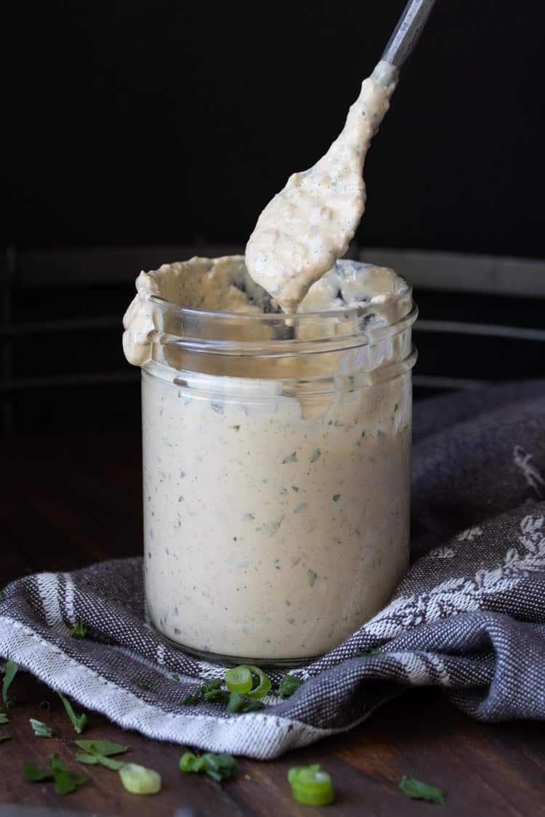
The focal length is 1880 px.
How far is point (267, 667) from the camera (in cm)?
54.6
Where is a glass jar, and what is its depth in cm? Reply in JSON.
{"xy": [276, 475], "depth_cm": 53.0}
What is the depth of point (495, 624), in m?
0.515
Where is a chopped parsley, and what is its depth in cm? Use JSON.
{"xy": [57, 773], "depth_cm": 48.8}
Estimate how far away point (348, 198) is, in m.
0.535
